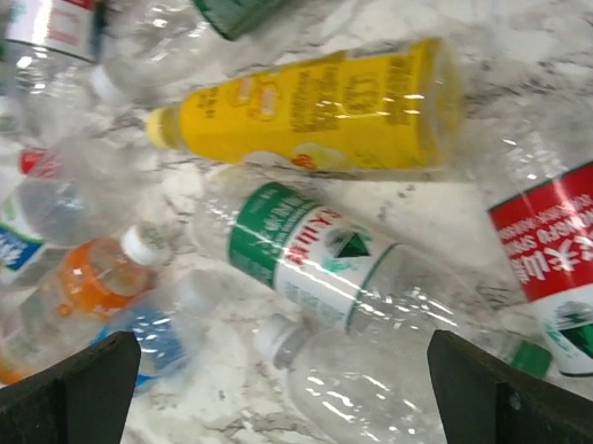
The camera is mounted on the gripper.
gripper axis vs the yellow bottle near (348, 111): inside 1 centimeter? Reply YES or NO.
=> NO
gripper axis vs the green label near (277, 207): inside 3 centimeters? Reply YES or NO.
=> NO
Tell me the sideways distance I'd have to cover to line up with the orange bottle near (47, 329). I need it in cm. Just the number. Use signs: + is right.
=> -19.9
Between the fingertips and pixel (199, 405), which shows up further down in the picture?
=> pixel (199, 405)
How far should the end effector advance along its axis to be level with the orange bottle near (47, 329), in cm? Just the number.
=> 14.6
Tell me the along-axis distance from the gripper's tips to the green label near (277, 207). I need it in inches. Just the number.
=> 5.6
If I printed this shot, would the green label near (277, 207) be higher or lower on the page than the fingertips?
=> higher
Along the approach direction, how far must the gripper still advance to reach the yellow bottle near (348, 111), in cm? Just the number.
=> 14.6
